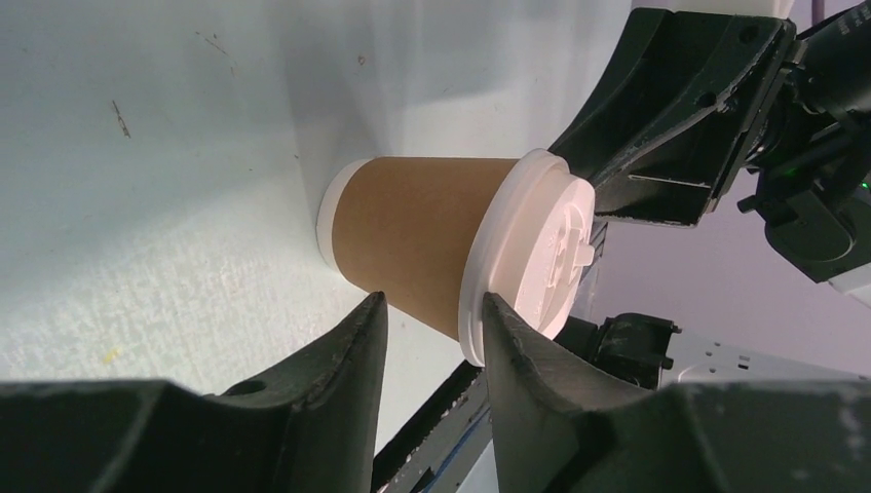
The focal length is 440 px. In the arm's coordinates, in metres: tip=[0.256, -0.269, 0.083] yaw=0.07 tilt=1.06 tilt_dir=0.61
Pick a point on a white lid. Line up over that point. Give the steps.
White lid: at (530, 254)
Going straight down, the gripper lands at: (280, 249)
Error right in the picture ≈ 0.021 m
Error up in the picture ≈ 0.016 m
Picture right, in the arm's axes = (cos(yaw), sin(yaw)) = (cos(0.07), sin(0.07)) = (0.998, 0.070)
Picture up, in the arm's axes = (-sin(yaw), cos(yaw)) = (-0.070, 0.998)
Move = error right × picture right + error up × picture up = 0.021 × (0.998, 0.070) + 0.016 × (-0.070, 0.998) = (0.020, 0.017) m
New position = tip + move = (0.256, -0.269) + (0.020, 0.017) = (0.276, -0.252) m
Distance to move = √(0.020² + 0.017²) = 0.026 m
Lined up already (within 0.02 m)? 0.026 ≥ 0.02, so no
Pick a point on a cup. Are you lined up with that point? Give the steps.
Cup: at (446, 230)
Going straight down, the gripper lands at: (280, 249)
Error right in the picture ≈ 0.017 m
Error up in the picture ≈ 0.018 m
Picture right, in the arm's axes = (cos(yaw), sin(yaw)) = (cos(0.07), sin(0.07)) = (0.998, 0.070)
Picture up, in the arm's axes = (-sin(yaw), cos(yaw)) = (-0.070, 0.998)
Move = error right × picture right + error up × picture up = 0.017 × (0.998, 0.070) + 0.018 × (-0.070, 0.998) = (0.016, 0.019) m
New position = tip + move = (0.256, -0.269) + (0.016, 0.019) = (0.272, -0.250) m
Distance to move = √(0.016² + 0.019²) = 0.025 m
Lined up (within 0.02 m)? 0.025 ≥ 0.02, so no
